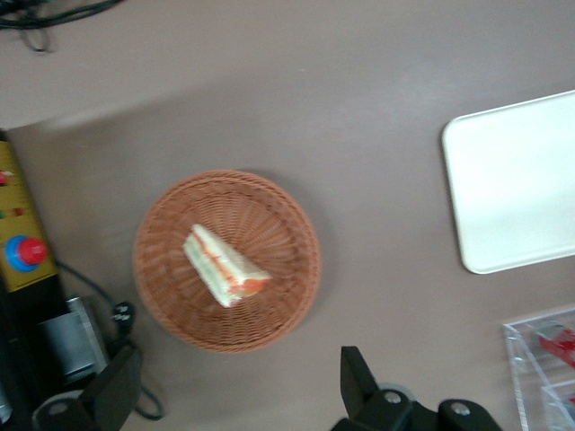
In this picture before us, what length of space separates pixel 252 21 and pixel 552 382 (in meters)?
0.79

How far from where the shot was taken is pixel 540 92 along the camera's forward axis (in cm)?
55.9

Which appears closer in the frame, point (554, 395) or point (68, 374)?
point (68, 374)

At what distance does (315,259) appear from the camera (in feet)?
1.78

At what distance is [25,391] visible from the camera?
1.450 feet

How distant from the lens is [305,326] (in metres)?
0.60

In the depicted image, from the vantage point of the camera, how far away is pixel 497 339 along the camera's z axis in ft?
1.96

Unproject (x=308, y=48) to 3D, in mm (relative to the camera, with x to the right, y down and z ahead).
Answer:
(30, -279, 561)

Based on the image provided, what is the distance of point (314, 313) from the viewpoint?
0.60m

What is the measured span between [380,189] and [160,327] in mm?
445

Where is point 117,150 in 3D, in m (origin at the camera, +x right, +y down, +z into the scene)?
(-0.288, -0.116, 0.577)

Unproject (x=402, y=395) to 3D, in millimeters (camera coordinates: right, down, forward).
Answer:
(36, 56, 110)

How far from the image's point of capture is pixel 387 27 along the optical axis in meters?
0.56

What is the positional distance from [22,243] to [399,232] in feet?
1.91

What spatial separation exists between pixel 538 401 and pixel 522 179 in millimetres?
388

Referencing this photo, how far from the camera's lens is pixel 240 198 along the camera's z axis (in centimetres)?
55.8

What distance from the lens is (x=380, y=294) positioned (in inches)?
23.40

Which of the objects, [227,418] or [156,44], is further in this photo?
[227,418]

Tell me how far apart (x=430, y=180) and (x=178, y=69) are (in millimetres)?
454

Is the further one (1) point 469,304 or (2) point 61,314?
(1) point 469,304

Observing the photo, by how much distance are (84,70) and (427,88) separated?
1.832ft
